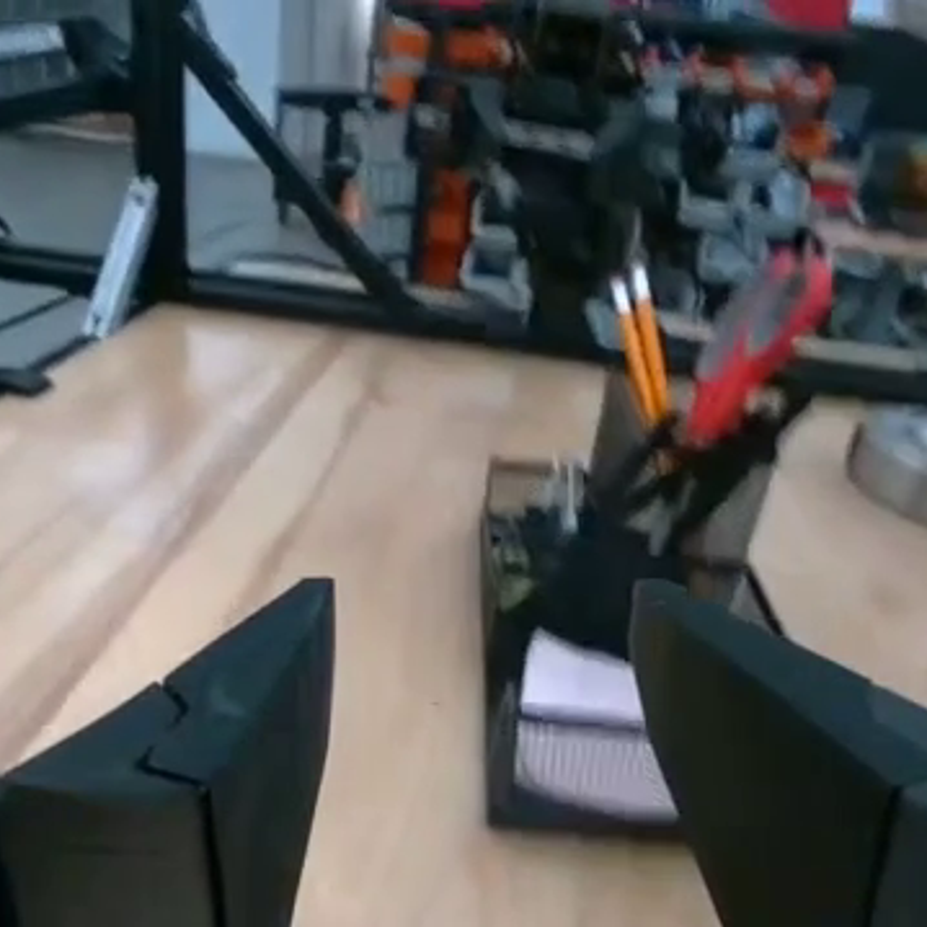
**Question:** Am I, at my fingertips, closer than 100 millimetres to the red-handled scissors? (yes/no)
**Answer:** no

